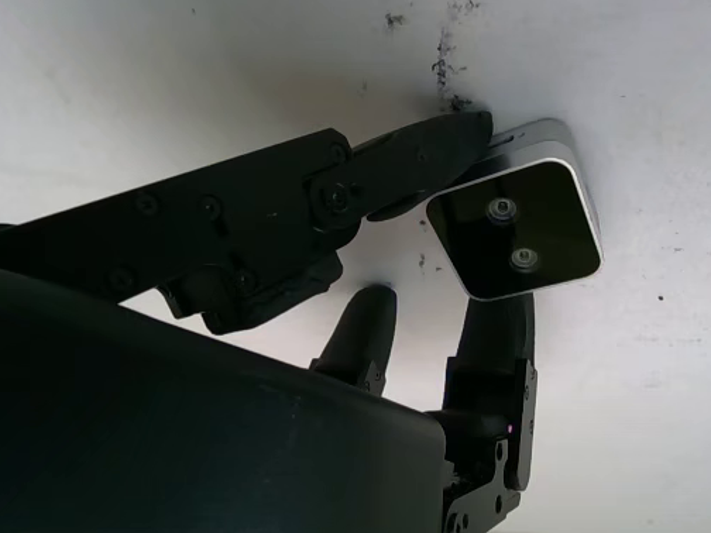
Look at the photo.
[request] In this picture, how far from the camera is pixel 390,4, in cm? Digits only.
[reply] 13.3
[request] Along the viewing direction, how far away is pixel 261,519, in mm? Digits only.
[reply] 65
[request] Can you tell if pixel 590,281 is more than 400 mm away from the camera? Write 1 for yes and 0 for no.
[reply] 0
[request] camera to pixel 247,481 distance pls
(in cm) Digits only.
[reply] 6.4
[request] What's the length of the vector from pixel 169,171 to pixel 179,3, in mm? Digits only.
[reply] 61
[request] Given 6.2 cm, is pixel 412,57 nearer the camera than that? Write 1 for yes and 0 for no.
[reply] 0
